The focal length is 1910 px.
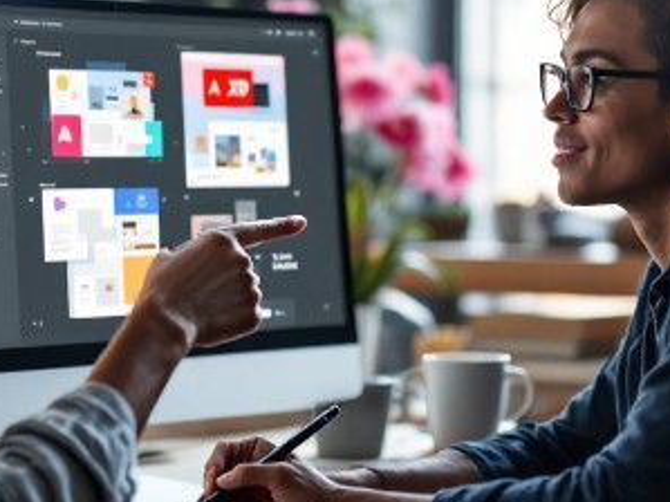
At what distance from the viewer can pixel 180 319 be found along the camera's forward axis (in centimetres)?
131

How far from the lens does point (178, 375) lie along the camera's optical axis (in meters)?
1.84

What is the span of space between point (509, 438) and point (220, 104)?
1.43 feet

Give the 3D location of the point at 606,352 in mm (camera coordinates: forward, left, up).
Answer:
(2964, -414, -156)

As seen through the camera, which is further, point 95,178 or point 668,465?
point 95,178

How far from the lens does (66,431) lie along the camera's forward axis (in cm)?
119

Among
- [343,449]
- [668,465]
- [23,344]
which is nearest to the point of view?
[668,465]

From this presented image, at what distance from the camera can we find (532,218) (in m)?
5.07

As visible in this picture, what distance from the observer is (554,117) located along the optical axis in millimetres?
1692

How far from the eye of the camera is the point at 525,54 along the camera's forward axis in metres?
6.54

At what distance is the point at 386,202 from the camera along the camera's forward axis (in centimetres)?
302

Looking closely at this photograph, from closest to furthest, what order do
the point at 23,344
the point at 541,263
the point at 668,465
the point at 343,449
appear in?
the point at 668,465
the point at 23,344
the point at 343,449
the point at 541,263

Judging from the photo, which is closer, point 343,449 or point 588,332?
point 343,449

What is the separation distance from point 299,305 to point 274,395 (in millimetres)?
99

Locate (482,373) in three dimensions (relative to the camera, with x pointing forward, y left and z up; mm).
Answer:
(2068, -158, -131)

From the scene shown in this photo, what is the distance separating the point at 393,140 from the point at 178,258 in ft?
5.16

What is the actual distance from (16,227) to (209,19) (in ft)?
1.04

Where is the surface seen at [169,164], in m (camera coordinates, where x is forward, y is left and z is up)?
(1.84, 0.16, 0.08)

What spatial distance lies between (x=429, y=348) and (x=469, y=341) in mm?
477

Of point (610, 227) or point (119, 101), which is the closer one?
point (119, 101)

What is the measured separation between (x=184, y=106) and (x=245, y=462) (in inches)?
16.4

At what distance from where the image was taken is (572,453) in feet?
5.78

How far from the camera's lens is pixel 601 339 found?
2.93 metres
